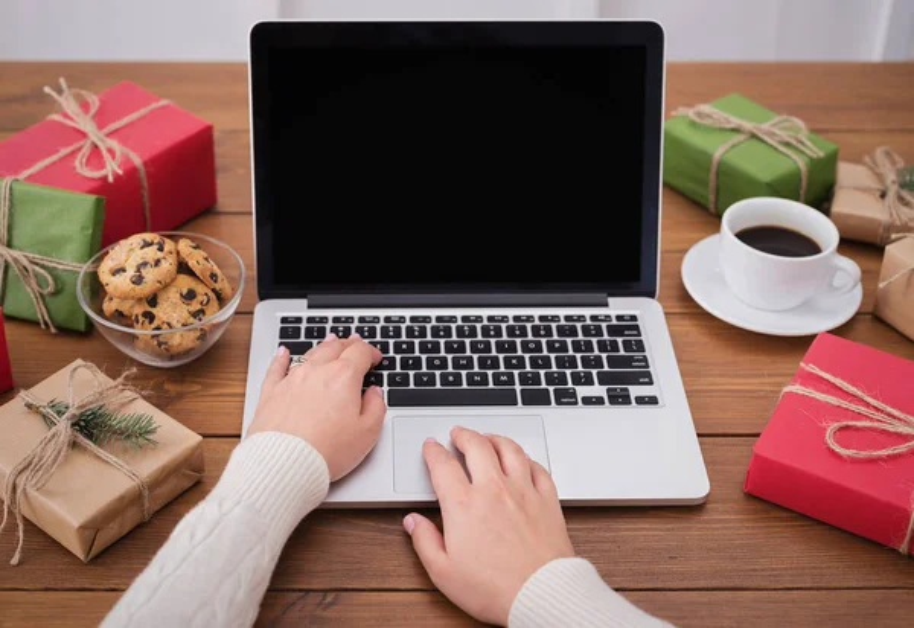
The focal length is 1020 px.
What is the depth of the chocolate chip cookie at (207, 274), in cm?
99.2
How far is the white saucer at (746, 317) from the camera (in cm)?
107.2
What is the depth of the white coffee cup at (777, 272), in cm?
105.8
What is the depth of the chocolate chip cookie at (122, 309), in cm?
96.4
